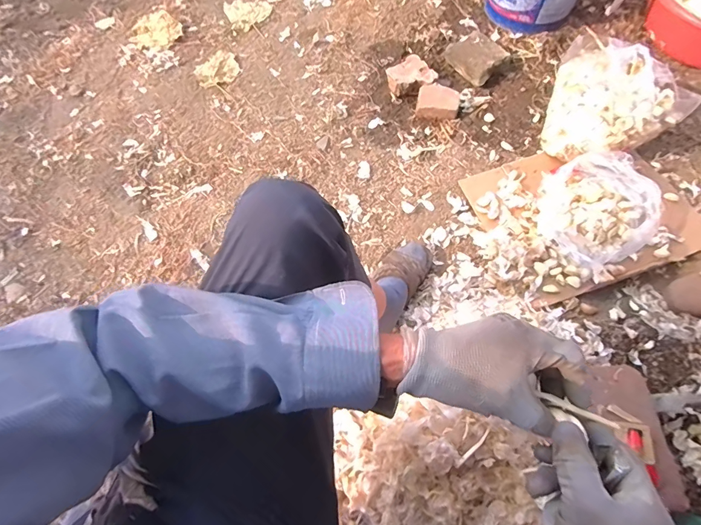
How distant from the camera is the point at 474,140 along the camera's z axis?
1.057 metres

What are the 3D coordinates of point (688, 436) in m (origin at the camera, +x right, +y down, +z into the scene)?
(0.656, 0.339, 0.740)

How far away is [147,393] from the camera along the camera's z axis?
285 mm

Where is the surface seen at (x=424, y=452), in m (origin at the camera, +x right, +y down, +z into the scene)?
(0.115, 0.296, 0.592)

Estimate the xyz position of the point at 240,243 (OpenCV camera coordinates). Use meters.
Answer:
(-0.105, -0.018, 0.366)

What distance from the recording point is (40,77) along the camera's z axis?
128.1 centimetres

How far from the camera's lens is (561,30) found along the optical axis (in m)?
1.257

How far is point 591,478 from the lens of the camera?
270mm

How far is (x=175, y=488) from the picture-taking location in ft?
1.119

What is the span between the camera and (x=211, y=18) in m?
1.377

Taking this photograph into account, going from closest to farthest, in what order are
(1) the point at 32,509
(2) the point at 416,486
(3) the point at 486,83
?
(1) the point at 32,509 → (2) the point at 416,486 → (3) the point at 486,83

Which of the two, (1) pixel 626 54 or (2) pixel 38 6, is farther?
(2) pixel 38 6

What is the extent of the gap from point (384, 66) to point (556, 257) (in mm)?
781

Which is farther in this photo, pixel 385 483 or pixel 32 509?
pixel 385 483

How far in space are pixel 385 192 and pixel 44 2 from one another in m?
1.656

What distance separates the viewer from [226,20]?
1.361 meters

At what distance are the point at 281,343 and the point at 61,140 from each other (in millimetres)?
1252

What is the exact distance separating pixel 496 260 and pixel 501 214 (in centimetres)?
12.5

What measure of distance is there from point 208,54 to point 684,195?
1478mm

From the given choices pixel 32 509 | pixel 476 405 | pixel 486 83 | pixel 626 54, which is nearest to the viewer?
pixel 32 509

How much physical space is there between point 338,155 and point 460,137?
34.8 cm

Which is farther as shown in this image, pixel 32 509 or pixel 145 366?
pixel 145 366

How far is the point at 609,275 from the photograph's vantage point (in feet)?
2.743
